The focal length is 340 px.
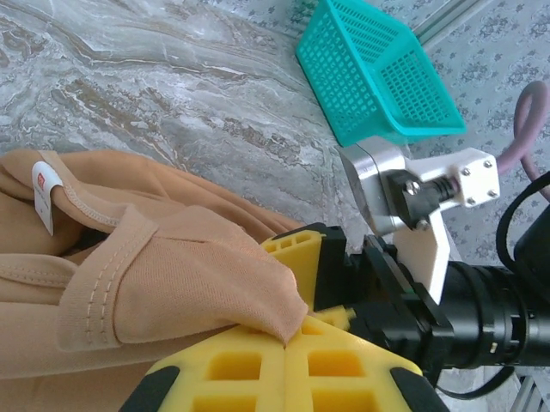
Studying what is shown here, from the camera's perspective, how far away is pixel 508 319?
0.561 ft

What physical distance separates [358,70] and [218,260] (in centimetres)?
42.7

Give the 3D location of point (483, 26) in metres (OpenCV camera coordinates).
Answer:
(0.409, -0.362, 0.668)

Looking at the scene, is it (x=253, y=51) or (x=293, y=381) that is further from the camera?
(x=253, y=51)

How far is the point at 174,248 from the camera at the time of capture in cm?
9.5

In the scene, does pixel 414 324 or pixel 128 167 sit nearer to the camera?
pixel 414 324

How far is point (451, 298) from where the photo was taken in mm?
173

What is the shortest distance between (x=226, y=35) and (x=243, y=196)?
0.813ft

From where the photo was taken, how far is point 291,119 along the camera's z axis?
0.481m

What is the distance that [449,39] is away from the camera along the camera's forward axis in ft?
2.345

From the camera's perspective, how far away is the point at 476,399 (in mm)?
495

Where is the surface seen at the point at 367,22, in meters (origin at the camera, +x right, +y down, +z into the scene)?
(0.160, -0.333, 0.606)

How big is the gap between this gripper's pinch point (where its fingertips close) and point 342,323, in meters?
0.058

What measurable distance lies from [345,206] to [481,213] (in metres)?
0.393

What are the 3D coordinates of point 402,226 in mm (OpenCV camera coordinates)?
(58, 9, 158)

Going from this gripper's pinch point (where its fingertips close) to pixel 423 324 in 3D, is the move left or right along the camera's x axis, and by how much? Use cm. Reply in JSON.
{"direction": "right", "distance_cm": 6.0}

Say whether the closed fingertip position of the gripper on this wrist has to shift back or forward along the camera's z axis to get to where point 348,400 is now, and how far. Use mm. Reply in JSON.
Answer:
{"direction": "back", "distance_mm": 34}

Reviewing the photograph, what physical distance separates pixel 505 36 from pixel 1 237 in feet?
2.708

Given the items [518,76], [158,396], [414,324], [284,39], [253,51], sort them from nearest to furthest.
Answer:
[158,396]
[414,324]
[253,51]
[284,39]
[518,76]

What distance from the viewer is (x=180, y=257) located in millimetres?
92

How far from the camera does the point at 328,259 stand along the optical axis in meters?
0.213

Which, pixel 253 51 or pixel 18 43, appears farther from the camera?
pixel 253 51

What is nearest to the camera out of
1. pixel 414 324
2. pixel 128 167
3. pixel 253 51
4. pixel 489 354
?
pixel 414 324

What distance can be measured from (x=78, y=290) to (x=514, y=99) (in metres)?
0.785

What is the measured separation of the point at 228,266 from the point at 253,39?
494 millimetres

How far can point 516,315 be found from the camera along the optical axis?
0.172m

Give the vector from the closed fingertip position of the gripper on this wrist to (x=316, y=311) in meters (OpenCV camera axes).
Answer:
(0.024, 0.035, 0.131)
